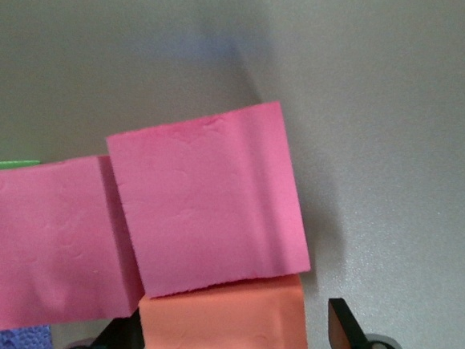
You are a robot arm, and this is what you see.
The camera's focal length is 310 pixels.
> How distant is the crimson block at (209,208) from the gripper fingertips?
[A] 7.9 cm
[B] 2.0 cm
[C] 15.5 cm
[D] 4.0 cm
A
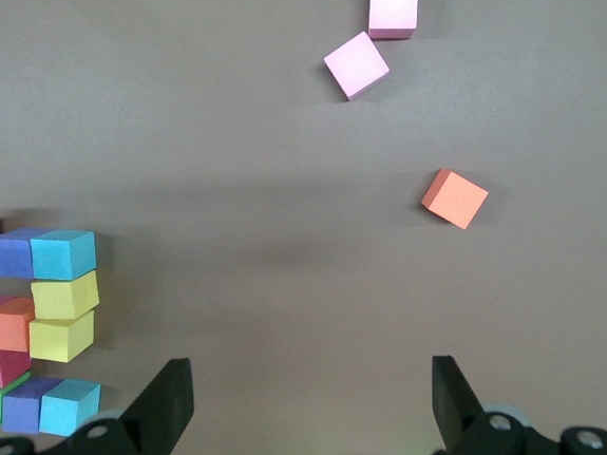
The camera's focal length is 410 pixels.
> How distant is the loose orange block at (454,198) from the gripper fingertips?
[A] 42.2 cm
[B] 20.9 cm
A
